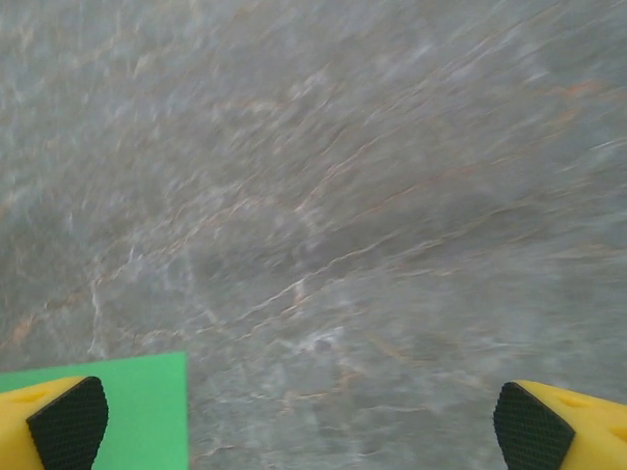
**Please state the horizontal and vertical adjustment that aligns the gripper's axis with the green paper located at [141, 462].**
left by 87 millimetres / down by 131 millimetres

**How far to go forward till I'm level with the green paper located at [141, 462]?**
78 millimetres

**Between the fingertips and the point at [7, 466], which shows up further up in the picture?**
the fingertips

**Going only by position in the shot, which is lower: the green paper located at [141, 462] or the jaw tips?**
the green paper located at [141, 462]

